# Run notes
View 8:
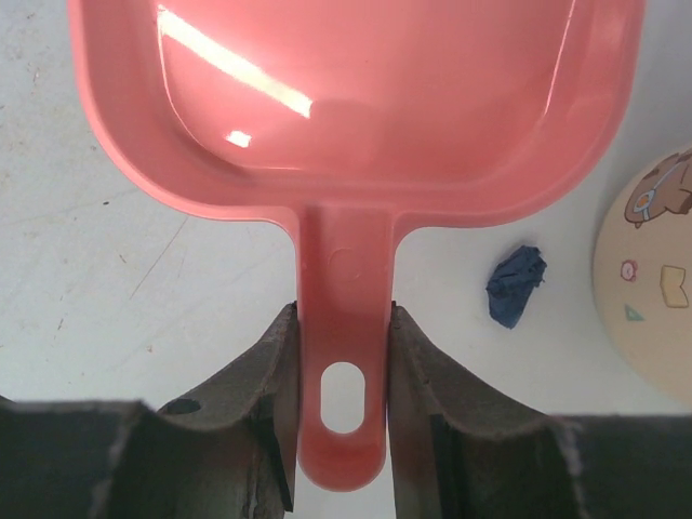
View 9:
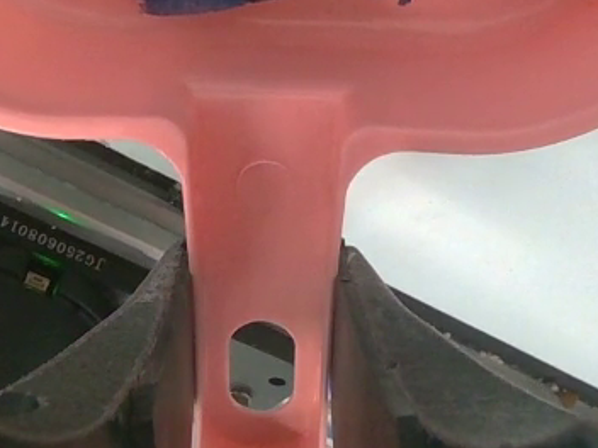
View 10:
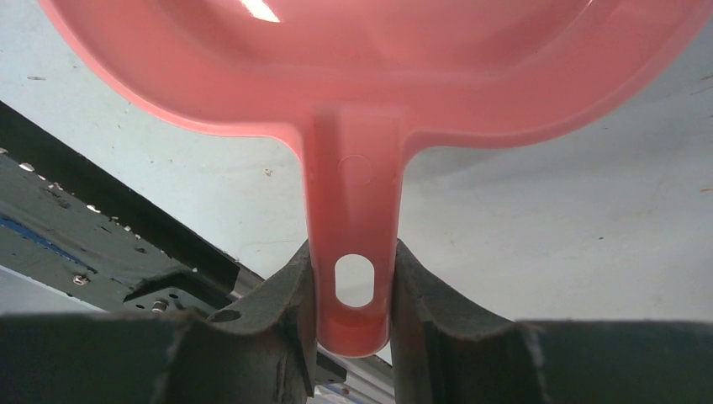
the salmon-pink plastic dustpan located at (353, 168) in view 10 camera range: 9.8 centimeters
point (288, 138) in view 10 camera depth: 9.4 centimeters
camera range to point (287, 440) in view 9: 14.7 centimeters
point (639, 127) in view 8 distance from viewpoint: 37.5 centimeters
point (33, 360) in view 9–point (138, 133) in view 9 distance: 12.1 centimeters
